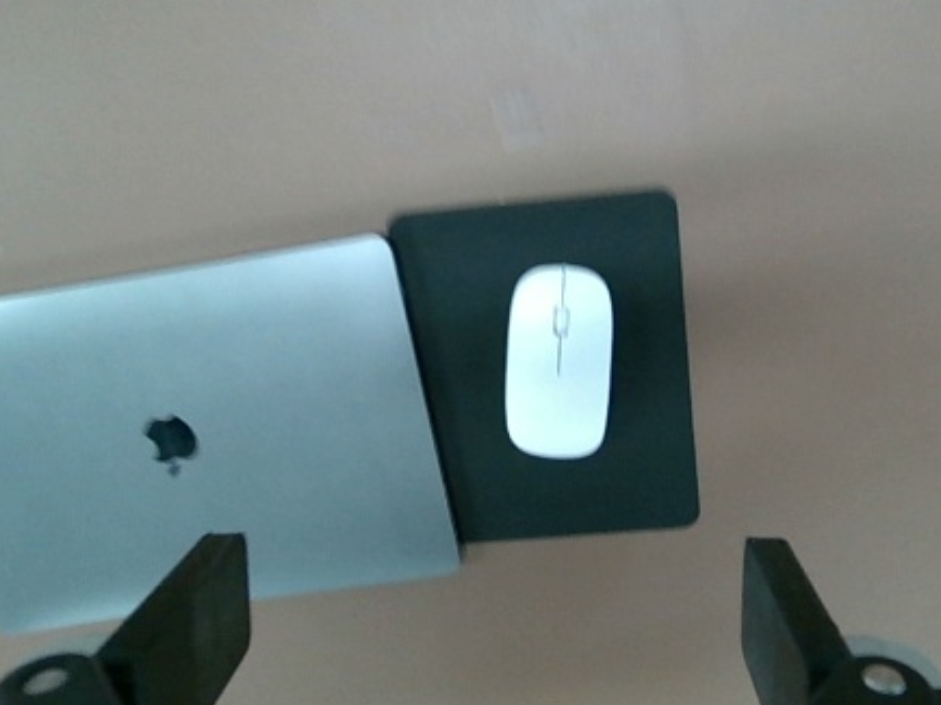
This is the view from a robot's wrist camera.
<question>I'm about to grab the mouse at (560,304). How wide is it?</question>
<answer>About 5.9 cm.</answer>
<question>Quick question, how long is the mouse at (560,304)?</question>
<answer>That's around 11.5 cm.</answer>
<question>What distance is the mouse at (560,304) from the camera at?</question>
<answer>47.0 cm.</answer>
